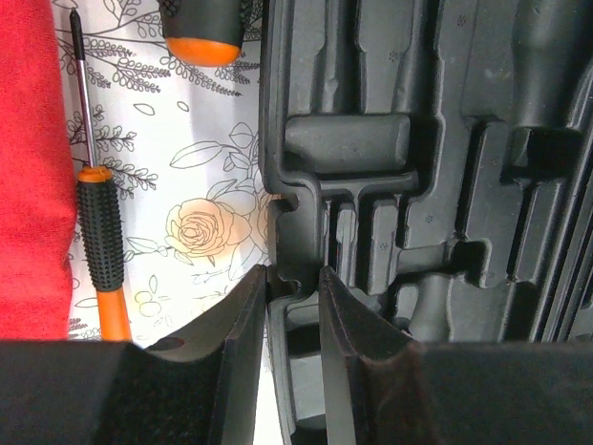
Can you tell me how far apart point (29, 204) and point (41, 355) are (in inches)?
4.18

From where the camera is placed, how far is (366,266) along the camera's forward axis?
0.152 meters

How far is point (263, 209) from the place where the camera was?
156 mm

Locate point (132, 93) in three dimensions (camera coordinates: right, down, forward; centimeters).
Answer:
(-5.7, -4.5, 12.8)

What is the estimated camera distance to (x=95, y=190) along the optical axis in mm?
125

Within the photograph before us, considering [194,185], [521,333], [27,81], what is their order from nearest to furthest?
[27,81] < [194,185] < [521,333]

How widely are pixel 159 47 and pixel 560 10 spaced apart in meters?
0.151

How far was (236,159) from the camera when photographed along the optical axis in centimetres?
14.6

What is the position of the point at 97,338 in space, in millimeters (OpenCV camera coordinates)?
(-84, 49, 155)

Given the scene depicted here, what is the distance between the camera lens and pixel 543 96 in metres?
0.155

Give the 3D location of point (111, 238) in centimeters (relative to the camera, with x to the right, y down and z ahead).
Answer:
(-6.6, 0.6, 13.3)

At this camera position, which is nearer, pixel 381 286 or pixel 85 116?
pixel 85 116

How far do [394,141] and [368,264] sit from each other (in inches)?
1.95

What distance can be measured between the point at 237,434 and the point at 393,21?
0.127 m

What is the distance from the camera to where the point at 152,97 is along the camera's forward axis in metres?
0.131

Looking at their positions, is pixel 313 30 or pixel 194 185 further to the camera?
pixel 194 185

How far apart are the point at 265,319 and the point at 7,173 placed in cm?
9.9

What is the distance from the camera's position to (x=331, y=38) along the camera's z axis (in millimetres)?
120

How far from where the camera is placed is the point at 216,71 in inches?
5.25

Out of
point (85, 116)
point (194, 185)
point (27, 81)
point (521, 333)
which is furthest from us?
point (521, 333)

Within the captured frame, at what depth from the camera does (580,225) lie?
173 mm

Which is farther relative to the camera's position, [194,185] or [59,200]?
[194,185]

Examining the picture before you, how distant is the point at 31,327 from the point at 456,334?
7.29 inches
